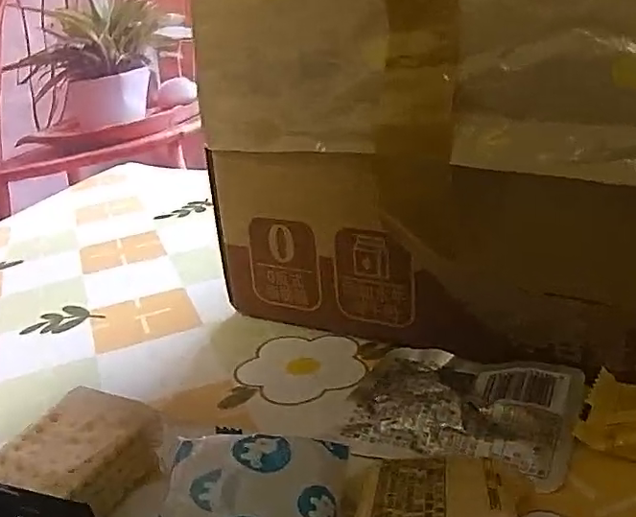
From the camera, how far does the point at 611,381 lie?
24.8 centimetres

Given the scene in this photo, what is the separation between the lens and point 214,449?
0.192 metres

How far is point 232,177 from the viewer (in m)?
0.317

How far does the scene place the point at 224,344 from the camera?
12.84 inches

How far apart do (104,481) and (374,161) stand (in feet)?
0.488

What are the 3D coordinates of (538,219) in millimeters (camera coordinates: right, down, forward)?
(75, -15, 239)

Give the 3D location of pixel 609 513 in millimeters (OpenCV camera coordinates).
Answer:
(89, 77, 197)

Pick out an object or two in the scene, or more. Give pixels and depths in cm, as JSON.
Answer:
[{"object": "box", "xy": [572, 144], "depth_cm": 22.5}]

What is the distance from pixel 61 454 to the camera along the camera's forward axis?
208 millimetres

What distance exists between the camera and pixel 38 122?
1045mm

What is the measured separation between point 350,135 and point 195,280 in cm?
16.1

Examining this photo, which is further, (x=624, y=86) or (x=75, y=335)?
(x=75, y=335)

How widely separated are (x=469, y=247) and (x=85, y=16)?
0.974 m

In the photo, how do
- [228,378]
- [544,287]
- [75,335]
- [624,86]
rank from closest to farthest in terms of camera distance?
[624,86] < [544,287] < [228,378] < [75,335]

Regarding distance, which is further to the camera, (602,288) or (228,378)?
(228,378)

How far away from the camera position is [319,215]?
298 mm

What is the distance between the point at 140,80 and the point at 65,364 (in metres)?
0.896

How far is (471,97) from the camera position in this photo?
240 mm
